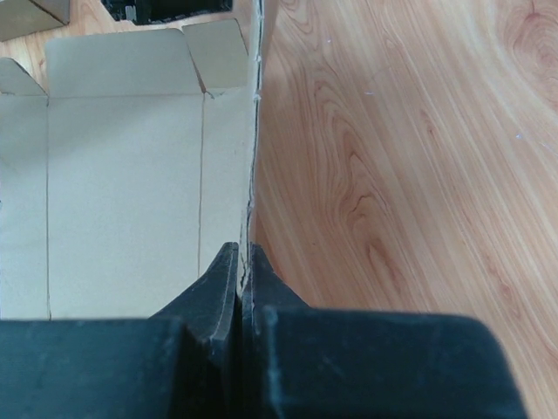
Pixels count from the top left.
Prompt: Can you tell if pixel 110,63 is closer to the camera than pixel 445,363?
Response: no

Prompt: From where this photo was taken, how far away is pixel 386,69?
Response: 348 millimetres

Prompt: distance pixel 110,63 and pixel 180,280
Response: 201 millimetres

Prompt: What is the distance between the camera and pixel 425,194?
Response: 338 millimetres

